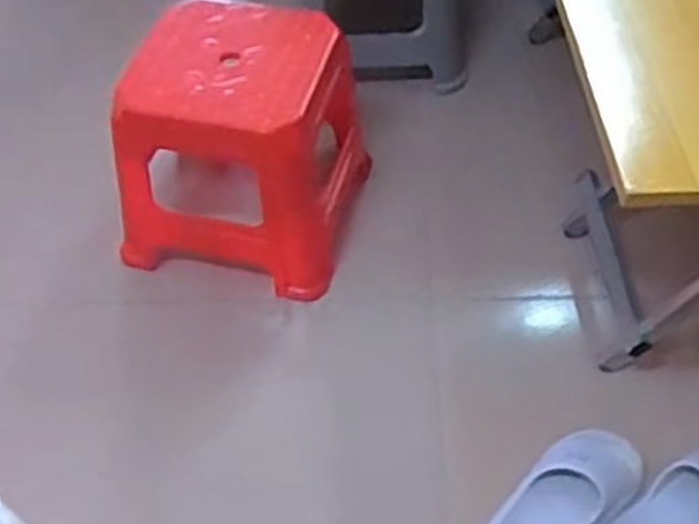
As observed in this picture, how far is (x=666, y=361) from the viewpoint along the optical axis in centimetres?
118.7

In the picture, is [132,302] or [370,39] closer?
[132,302]

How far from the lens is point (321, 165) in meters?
1.399

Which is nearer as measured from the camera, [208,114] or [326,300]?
[208,114]

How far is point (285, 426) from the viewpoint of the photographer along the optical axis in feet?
3.754

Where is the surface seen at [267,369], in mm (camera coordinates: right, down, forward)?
(-104, 136, 1143)

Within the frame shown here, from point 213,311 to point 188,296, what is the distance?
38mm

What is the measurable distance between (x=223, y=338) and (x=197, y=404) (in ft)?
0.302

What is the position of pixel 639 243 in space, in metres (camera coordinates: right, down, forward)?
(0.383, -0.025, 1.217)

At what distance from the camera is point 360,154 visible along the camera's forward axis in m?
1.328

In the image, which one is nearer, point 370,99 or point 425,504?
point 425,504

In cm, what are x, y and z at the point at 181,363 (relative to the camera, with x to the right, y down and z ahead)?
(-21.6, 13.1, 115.6)

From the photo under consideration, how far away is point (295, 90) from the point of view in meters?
1.039

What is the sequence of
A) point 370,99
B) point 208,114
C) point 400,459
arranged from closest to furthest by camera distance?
1. point 208,114
2. point 400,459
3. point 370,99

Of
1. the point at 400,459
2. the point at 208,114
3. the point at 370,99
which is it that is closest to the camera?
the point at 208,114

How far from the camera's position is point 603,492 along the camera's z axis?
3.239 feet

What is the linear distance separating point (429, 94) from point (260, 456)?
2.127 feet

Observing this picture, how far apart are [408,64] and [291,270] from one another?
0.488 meters

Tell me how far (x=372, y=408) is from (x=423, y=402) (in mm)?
67

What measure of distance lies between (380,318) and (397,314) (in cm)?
2.5

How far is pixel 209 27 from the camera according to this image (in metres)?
1.057

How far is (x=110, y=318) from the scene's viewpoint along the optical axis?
45.91 inches

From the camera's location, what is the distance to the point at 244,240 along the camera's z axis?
111.6cm
